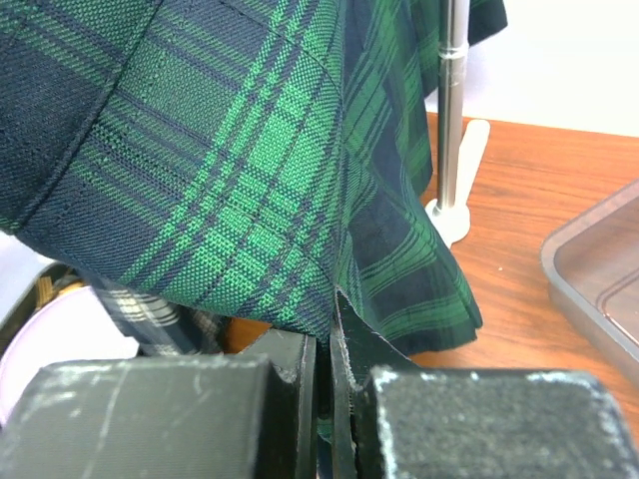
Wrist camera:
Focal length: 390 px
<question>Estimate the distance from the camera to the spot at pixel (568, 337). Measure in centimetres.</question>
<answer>about 42.2 centimeters</answer>
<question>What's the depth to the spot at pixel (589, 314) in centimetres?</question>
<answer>about 34.9 centimeters</answer>
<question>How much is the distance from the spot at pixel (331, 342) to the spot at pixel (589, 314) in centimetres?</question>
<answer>about 35.0 centimeters</answer>
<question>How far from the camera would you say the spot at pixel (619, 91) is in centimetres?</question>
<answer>about 52.0 centimeters</answer>
